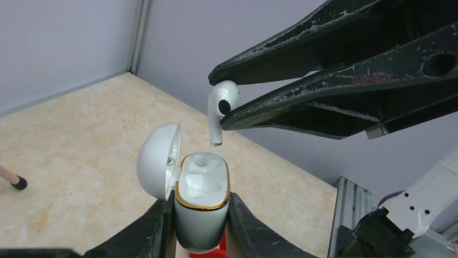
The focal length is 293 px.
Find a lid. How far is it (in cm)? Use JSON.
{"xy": [157, 161], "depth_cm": 11.6}
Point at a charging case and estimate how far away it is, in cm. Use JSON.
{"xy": [202, 219], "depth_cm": 11.1}
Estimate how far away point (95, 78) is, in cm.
83.3
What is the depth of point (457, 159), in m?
0.410
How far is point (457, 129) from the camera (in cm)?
65.9
